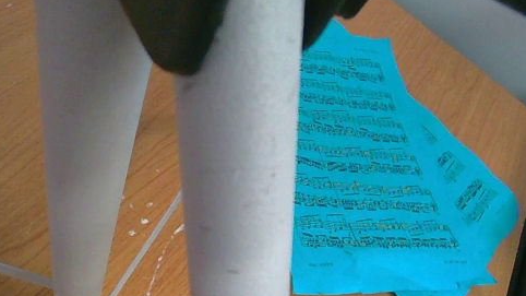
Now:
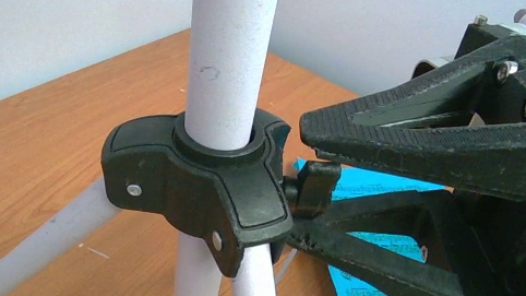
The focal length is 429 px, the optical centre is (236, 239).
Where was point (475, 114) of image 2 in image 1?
out of view
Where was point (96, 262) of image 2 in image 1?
out of view
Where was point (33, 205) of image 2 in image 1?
out of view
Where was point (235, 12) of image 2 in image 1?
out of view
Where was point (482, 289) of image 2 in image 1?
moved
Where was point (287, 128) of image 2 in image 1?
moved
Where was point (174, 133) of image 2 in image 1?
moved
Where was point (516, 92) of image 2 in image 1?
moved
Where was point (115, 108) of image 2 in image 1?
out of view
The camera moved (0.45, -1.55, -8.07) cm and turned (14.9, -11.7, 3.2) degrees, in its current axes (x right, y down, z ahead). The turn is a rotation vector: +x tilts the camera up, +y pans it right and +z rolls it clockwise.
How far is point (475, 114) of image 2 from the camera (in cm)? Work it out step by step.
Same point in image 1: out of view, so can't triangulate
Depth by eye ≈ 14.0 cm
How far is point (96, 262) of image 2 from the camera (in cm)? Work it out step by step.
Same point in image 1: out of view, so can't triangulate
Depth by eye ≈ 39.7 cm
